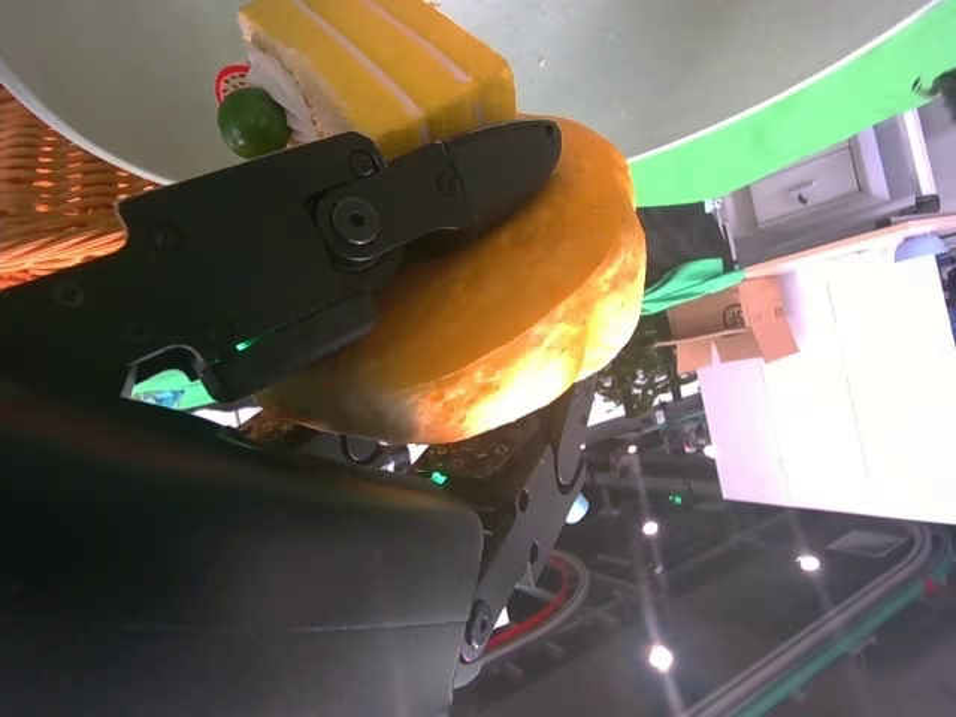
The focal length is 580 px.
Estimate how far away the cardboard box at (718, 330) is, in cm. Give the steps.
Real size ≈ 51.8 cm
Edges: (661, 346), (784, 313)
Apparent size = √((784 - 661)² + (346 - 313)²) = 127 px
Distance = focal length × real size / apparent size = 580 × 51.8 / 127 = 236.6 cm
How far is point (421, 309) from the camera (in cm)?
9.5
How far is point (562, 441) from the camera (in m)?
0.129
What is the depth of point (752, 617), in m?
4.401
